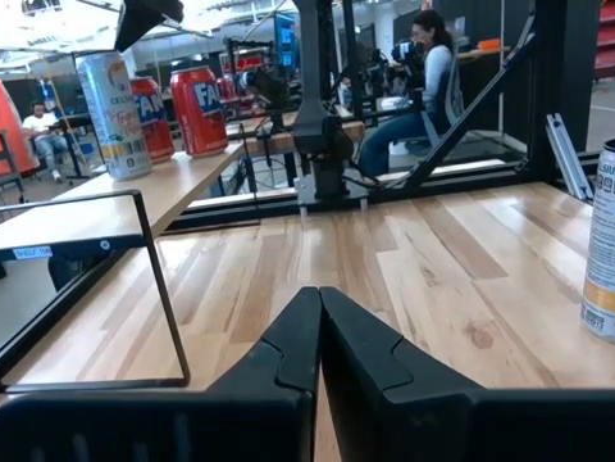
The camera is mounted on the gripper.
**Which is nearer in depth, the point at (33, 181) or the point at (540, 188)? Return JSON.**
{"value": "point at (540, 188)"}

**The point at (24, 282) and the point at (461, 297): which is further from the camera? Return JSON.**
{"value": "point at (24, 282)"}

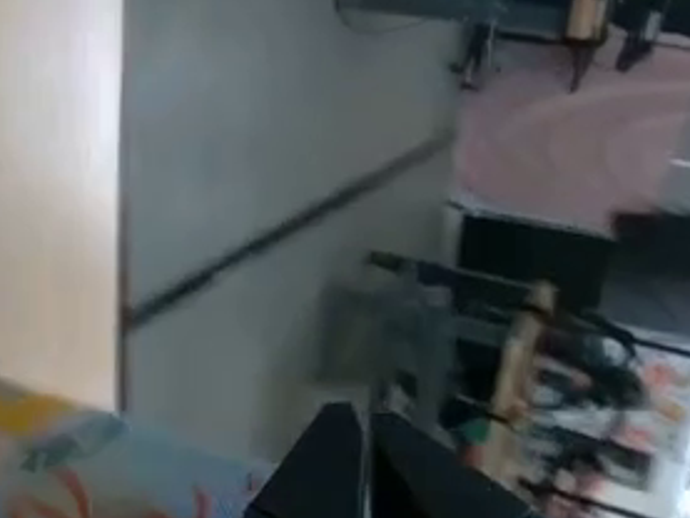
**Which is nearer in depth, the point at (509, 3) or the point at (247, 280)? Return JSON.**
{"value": "point at (247, 280)"}

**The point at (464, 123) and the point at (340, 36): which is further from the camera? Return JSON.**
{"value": "point at (464, 123)"}

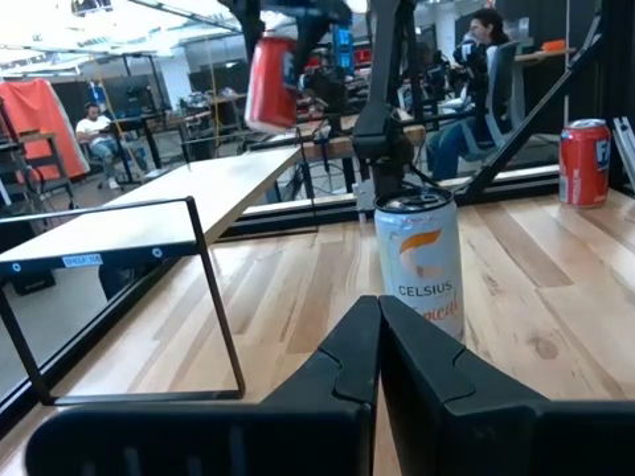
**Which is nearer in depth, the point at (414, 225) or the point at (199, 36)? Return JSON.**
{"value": "point at (414, 225)"}

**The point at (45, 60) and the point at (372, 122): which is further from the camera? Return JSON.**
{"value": "point at (45, 60)"}

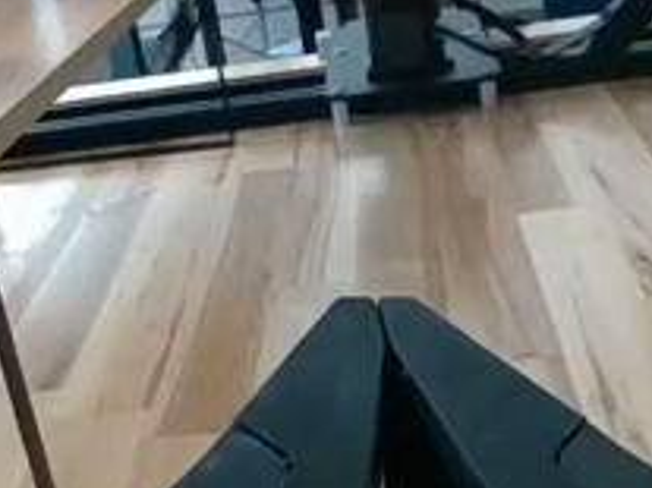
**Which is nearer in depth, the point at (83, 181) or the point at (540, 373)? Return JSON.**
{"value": "point at (540, 373)"}

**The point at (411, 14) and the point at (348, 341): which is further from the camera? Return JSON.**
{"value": "point at (411, 14)"}

